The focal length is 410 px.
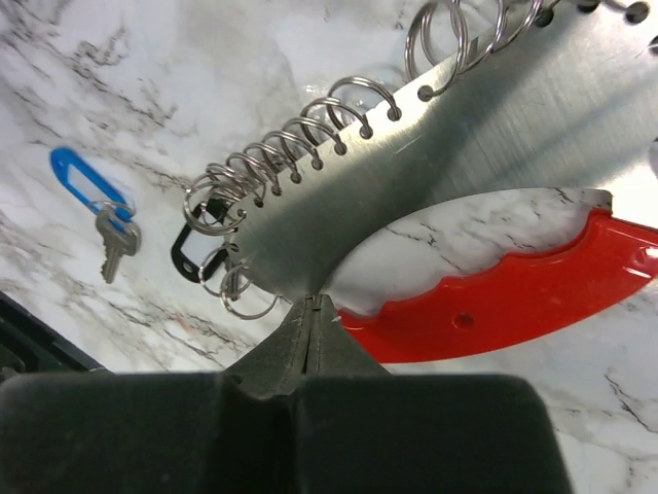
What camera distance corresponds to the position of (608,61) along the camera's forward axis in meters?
0.091

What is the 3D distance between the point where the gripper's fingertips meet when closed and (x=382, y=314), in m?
0.025

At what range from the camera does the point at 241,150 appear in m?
0.148

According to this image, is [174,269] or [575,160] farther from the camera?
[174,269]

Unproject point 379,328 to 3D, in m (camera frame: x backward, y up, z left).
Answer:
(-0.152, -0.030, -0.018)

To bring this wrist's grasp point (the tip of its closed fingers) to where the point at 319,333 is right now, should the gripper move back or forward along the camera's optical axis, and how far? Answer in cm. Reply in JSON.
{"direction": "back", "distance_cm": 4.6}

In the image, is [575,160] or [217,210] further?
[217,210]

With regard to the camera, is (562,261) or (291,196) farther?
(291,196)

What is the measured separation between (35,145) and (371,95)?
0.174 metres

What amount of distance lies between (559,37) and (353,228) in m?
0.077

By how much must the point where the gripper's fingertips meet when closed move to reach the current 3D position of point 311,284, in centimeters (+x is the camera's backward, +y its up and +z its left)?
(-0.9, 0.6, 0.2)

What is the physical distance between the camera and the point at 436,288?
0.138 meters

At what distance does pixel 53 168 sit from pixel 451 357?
0.201 m

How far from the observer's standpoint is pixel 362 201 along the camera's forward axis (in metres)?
0.132

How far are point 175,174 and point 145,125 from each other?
22 millimetres

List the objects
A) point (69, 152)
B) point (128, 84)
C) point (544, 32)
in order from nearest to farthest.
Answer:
1. point (544, 32)
2. point (128, 84)
3. point (69, 152)

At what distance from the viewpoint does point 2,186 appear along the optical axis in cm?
22.4

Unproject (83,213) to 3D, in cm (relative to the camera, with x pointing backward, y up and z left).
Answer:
(-20.4, 1.8, 12.6)

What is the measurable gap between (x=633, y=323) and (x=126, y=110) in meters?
0.195

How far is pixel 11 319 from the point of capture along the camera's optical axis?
0.970 feet

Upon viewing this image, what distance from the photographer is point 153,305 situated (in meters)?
0.215

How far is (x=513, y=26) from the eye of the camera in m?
0.094

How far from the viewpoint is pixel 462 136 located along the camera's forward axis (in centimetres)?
11.0

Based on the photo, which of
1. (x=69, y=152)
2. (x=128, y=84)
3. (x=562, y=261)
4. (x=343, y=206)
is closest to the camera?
(x=562, y=261)

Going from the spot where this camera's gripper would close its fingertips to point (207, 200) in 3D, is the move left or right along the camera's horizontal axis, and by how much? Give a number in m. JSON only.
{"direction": "left", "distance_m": 0.044}

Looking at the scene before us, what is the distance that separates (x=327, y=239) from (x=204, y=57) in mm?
76

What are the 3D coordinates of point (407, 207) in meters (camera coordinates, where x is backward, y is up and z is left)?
(-0.128, 0.013, -0.024)
